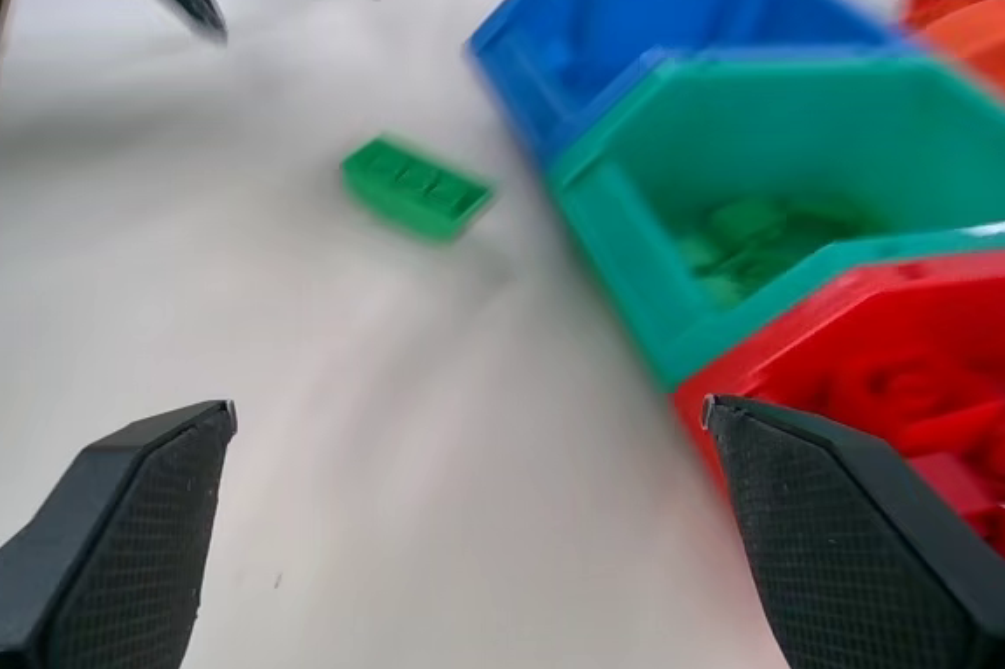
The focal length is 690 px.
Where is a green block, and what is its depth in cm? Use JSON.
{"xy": [399, 182], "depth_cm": 28.8}
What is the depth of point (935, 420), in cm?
18.5
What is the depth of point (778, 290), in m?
0.199
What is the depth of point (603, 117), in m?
0.272
